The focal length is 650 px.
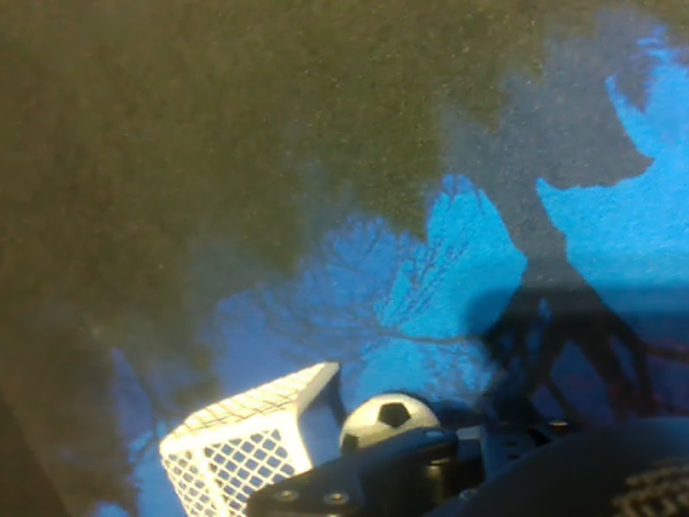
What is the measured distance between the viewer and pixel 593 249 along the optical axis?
20.8 cm

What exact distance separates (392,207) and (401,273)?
23 mm

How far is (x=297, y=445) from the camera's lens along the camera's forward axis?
0.179m

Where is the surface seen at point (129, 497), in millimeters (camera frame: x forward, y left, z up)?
(261, 83, -93)

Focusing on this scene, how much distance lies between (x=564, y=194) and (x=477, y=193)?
2.9 cm

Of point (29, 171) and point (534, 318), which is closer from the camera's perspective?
point (534, 318)

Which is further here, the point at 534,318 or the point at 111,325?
the point at 111,325

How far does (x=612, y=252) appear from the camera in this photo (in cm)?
20.7

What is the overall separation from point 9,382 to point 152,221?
0.090m

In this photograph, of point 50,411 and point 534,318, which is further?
point 50,411

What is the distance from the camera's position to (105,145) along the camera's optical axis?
0.247 metres

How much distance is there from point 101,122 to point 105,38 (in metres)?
0.030

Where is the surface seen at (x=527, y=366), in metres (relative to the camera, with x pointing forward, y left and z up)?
(0.218, -0.063, -0.037)

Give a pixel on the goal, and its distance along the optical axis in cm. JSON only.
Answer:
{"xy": [249, 440], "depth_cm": 19.0}

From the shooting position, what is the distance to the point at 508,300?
217 millimetres

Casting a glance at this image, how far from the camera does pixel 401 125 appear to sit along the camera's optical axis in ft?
0.720

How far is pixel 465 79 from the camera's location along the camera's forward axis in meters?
0.213

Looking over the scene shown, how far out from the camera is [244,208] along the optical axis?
0.776 ft

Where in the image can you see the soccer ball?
(389, 418)
